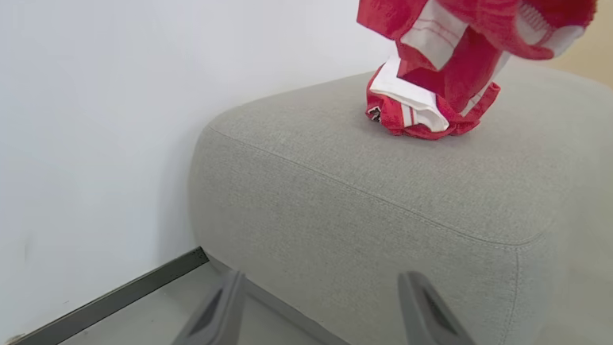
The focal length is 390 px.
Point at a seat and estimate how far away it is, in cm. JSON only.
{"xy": [393, 191], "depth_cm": 43.7}
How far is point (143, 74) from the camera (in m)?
0.548
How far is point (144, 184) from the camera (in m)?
0.624
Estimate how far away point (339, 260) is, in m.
0.473
